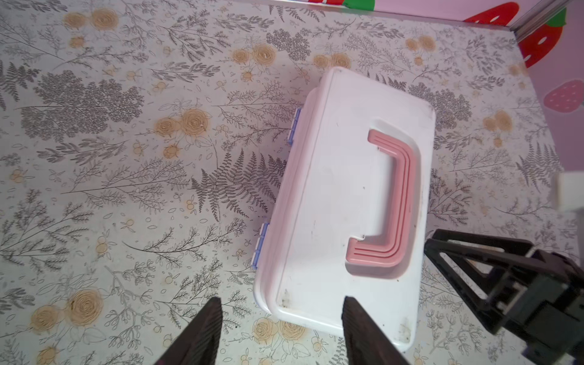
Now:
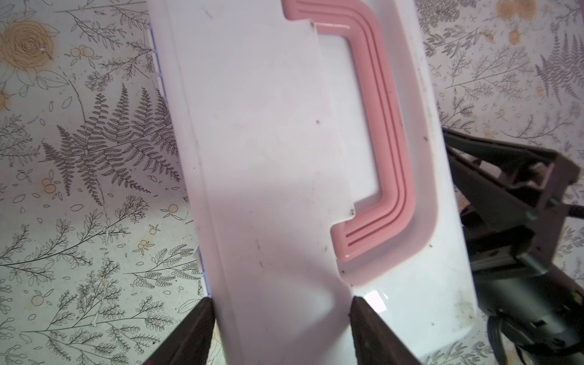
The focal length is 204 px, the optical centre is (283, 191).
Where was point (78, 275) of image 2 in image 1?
[196, 266]
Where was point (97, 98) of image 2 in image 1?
[226, 155]
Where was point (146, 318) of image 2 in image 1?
[233, 307]
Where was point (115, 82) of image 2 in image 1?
[237, 147]
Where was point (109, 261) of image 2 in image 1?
[217, 260]
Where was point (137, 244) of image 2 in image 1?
[236, 251]
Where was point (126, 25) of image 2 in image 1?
[248, 115]
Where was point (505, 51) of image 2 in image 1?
[491, 151]
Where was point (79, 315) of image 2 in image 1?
[192, 296]
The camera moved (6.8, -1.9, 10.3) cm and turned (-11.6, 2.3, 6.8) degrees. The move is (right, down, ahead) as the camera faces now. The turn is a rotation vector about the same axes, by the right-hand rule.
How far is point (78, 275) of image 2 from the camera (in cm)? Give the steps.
Match in image 1: (196, 266)
Lens distortion: small
Corrected for the turn = (196, 266) rotated by (11.6, -2.3, -6.8) degrees = (198, 232)
Disparity in x = 198 - 78 = 120 px
Pixels from centre = 198 - 283 = -85 px
Depth = (focal length · move right - pixels from centre · move ahead) / disparity = (204 · 6.8 - (-85) · 10.3) / 120 = (1387.2 - (-875.5)) / 120 = 2262.7 / 120 = 18.9 cm
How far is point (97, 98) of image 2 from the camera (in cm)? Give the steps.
Match in image 1: (226, 155)
Lens distortion: small
Corrected for the turn = (226, 155) rotated by (11.6, -2.3, -6.8) degrees = (207, 118)
Disparity in x = 207 - 97 = 110 px
Pixels from centre = 207 - 283 = -76 px
Depth = (focal length · move right - pixels from centre · move ahead) / disparity = (204 · 6.8 - (-76) · 10.3) / 110 = (1387.2 - (-782.8)) / 110 = 2170 / 110 = 19.7 cm
